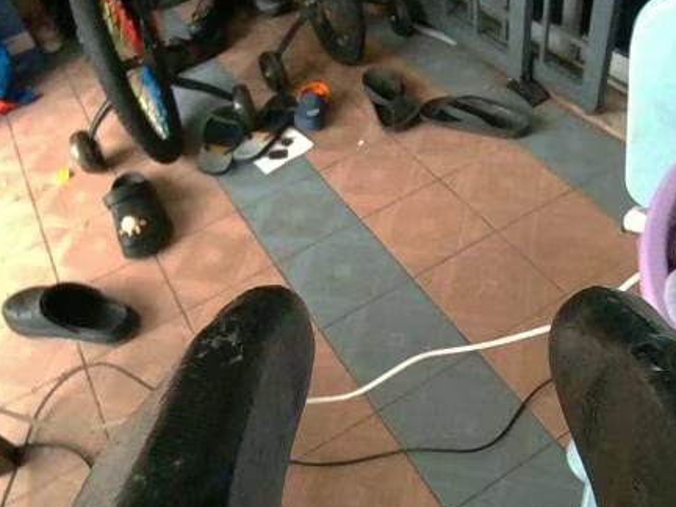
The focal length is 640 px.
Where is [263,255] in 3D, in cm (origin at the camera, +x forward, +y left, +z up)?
(117.2, 13.4, -0.5)

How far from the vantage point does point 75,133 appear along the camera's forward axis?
4.513 feet

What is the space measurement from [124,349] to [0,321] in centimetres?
27.6

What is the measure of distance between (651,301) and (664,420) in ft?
0.94

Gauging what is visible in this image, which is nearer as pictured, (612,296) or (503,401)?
(612,296)

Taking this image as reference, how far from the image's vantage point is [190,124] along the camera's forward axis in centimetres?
146.1

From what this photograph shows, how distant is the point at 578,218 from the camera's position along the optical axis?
107.2 cm

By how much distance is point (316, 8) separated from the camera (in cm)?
142.7

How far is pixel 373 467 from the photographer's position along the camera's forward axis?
0.89m

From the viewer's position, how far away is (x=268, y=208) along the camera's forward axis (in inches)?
49.07

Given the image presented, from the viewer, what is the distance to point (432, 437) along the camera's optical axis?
896 millimetres

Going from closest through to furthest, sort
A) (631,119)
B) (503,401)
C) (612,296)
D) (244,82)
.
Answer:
(612,296)
(631,119)
(503,401)
(244,82)

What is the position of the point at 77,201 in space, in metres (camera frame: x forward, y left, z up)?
(1.381, 0.545, 0.109)

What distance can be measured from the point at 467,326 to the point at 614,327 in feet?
3.05

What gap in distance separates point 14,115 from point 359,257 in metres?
1.05

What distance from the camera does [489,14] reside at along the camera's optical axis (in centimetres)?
135.4

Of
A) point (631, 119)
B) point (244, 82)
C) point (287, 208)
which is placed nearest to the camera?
point (631, 119)

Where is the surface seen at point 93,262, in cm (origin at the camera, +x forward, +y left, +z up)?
(125.4, 46.7, -1.8)

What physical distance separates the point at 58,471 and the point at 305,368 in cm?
103.2

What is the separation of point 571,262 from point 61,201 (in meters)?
1.04

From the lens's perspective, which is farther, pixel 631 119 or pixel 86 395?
pixel 86 395

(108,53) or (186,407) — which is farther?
(108,53)

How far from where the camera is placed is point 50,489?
3.196 ft
